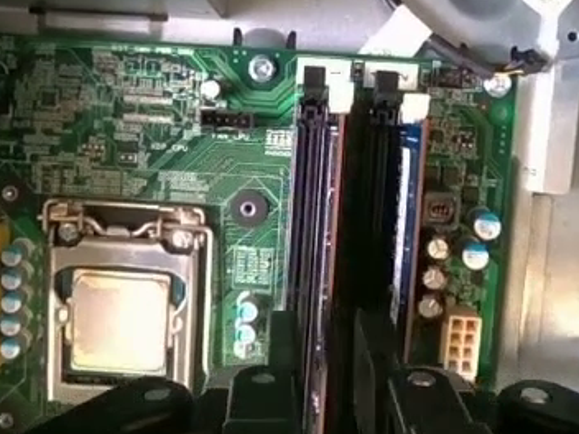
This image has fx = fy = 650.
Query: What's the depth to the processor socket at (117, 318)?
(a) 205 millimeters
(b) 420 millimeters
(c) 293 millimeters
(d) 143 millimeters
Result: (a)
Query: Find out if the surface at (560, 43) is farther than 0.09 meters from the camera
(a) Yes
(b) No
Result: (a)
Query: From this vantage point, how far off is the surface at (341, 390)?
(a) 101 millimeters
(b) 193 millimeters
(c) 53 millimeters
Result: (b)
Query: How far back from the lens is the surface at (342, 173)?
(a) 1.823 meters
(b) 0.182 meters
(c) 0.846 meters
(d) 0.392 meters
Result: (b)
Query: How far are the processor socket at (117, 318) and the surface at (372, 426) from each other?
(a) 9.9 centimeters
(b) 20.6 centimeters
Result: (a)
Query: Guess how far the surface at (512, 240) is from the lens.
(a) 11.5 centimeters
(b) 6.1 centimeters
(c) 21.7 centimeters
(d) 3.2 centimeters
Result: (c)
